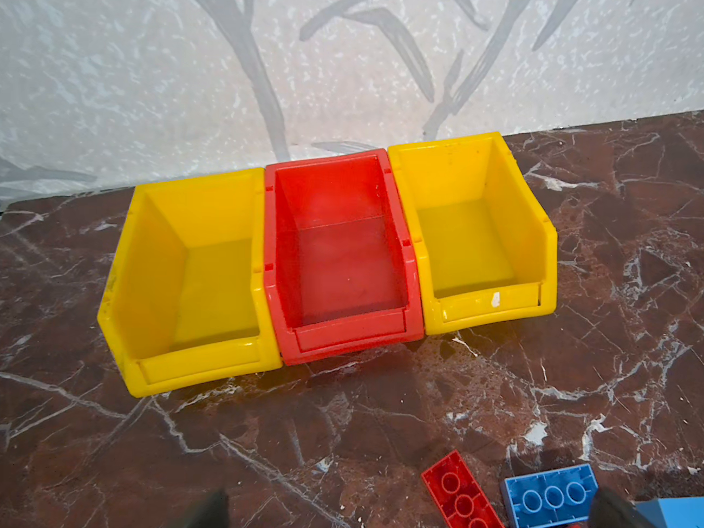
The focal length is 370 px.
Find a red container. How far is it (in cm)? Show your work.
Pixel: (342, 286)
Edge pixels: (317, 159), (355, 350)
Apparent size = √((355 − 317)² + (350 − 159)²) = 195 px
Real size ≈ 18.4 cm
Distance from the camera = focal length × real size ÷ apparent size = 370 × 18.4 ÷ 195 = 34.9 cm
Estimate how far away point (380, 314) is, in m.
0.31
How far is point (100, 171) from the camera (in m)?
0.48
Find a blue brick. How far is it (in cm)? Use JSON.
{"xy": [548, 498], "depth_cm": 26.1}
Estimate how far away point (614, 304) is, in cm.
36.2
